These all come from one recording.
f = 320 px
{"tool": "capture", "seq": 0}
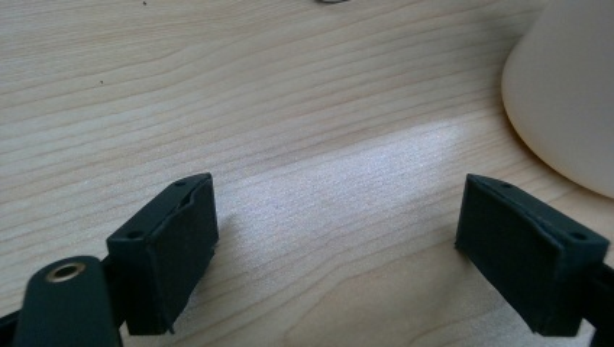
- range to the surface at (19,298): 9.0 centimetres
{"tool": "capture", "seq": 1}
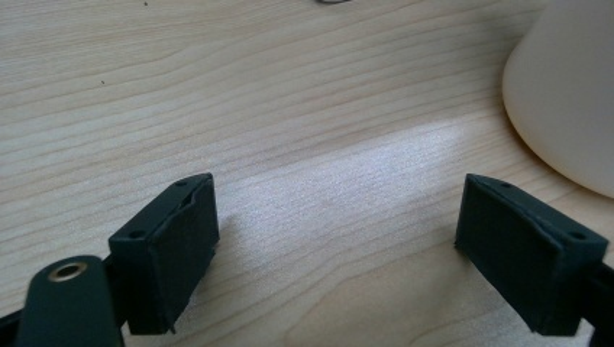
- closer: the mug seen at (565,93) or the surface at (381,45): The mug seen at (565,93)
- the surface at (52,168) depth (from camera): 11.5 centimetres
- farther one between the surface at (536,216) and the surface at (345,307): The surface at (345,307)
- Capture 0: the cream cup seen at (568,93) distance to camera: 9.7 centimetres
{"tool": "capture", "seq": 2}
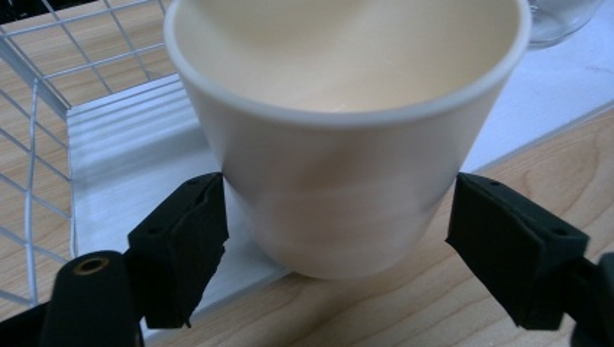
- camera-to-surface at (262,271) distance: 13.1 centimetres
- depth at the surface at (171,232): 6.6 centimetres
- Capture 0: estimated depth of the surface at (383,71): 13.9 centimetres
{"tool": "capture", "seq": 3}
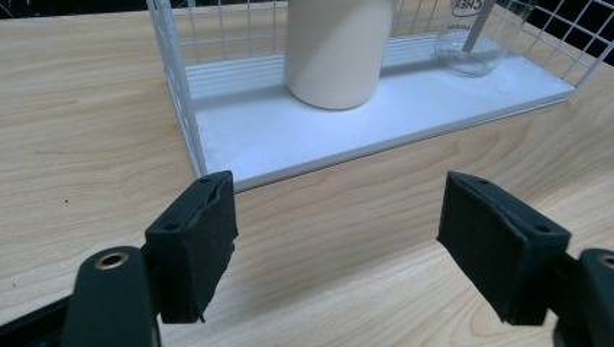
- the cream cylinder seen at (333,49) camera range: 22.9 centimetres
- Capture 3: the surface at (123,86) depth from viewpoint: 29.1 centimetres
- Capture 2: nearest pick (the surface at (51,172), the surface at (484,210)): The surface at (484,210)
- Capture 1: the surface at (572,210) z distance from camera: 10.7 centimetres
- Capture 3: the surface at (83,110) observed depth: 26.4 centimetres
